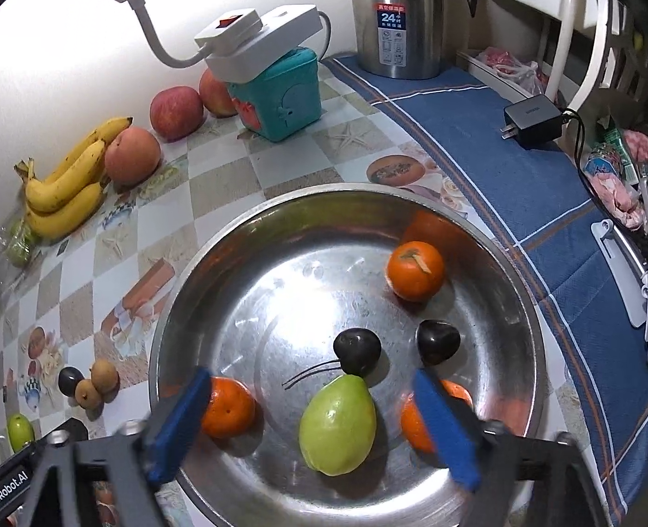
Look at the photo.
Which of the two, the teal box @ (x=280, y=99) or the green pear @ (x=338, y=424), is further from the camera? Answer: The teal box.
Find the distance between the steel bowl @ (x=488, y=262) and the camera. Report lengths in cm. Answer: 15.5 centimetres.
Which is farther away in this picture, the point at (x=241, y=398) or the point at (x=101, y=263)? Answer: The point at (x=101, y=263).
